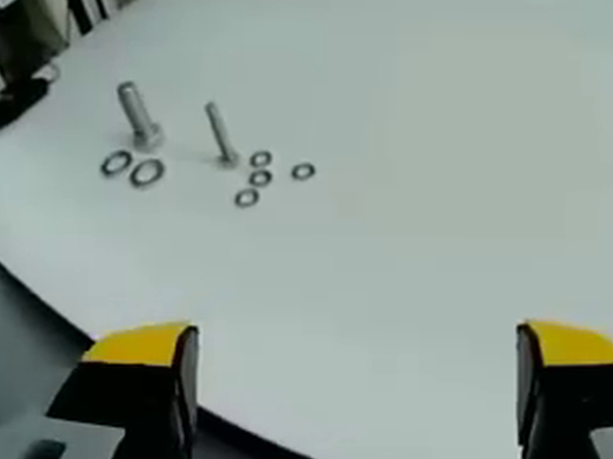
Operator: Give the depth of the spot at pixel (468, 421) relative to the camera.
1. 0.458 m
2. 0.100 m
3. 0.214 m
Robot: 3
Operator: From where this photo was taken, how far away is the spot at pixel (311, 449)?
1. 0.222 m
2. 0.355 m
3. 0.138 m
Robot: 1
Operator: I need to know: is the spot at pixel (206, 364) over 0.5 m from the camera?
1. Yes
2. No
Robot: 2
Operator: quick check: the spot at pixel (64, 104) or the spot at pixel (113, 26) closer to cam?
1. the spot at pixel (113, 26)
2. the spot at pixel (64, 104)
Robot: 2
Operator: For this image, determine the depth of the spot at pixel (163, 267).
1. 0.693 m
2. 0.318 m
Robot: 2
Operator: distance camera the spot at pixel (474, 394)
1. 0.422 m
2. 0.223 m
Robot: 2
